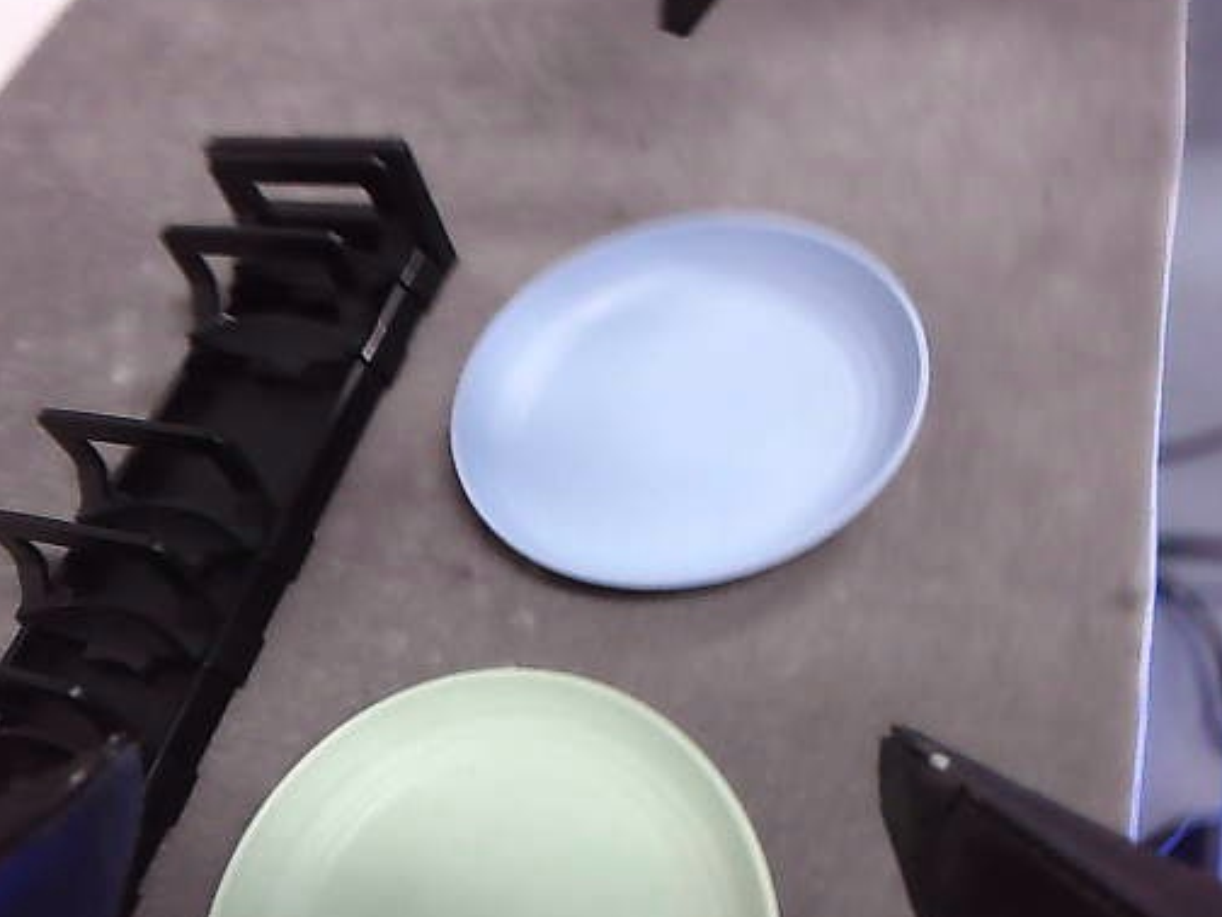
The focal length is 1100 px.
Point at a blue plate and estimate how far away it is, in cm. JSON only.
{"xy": [697, 394], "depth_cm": 48.7}
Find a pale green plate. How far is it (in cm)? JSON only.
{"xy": [498, 910], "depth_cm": 39.1}
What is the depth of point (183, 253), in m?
0.551
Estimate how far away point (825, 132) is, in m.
0.552
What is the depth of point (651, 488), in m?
0.468
